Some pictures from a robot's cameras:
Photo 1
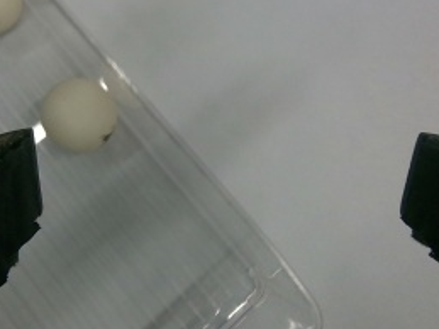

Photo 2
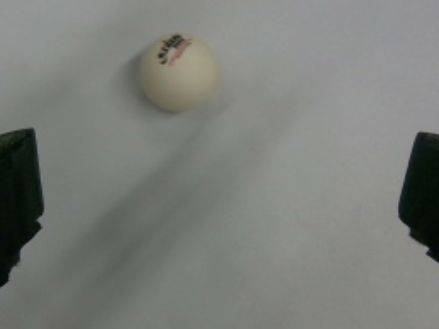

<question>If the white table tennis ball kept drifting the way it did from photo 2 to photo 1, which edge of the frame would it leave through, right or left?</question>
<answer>left</answer>
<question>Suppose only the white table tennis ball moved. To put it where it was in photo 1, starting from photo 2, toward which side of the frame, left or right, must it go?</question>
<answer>left</answer>
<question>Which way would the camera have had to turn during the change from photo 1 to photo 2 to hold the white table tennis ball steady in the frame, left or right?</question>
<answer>right</answer>
